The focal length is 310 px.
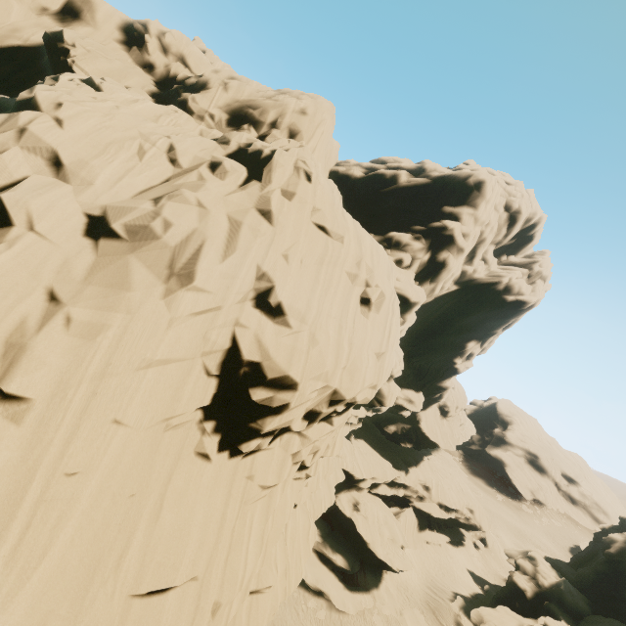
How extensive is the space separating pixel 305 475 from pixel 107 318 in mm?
13401

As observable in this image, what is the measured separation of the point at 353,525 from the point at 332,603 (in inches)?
290

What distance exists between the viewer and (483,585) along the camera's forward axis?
43.7m

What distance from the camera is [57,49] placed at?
20203mm

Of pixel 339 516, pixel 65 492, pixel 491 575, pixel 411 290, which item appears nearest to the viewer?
pixel 65 492

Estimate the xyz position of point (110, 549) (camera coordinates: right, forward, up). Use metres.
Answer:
(-5.54, 8.55, -6.45)

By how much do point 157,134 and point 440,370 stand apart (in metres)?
42.4

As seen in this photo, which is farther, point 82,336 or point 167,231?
point 167,231

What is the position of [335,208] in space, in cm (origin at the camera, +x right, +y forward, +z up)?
(117, 1591, 530)

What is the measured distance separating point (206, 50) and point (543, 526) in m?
107

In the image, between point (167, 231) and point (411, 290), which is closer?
point (167, 231)

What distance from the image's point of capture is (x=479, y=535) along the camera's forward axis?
177 ft

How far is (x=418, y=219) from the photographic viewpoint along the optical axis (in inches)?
1171

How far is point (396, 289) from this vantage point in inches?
919

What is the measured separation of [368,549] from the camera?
3406 centimetres

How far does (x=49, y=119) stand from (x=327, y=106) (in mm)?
19200

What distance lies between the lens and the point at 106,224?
34.8ft

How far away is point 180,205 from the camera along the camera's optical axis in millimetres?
11547

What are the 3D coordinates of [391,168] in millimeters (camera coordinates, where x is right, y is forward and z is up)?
(8168, 32469, 14966)

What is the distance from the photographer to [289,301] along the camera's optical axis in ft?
41.0

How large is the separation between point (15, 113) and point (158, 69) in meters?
18.5

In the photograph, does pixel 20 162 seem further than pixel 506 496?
No

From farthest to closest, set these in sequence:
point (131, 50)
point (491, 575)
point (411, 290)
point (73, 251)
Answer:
point (491, 575) > point (131, 50) > point (411, 290) > point (73, 251)
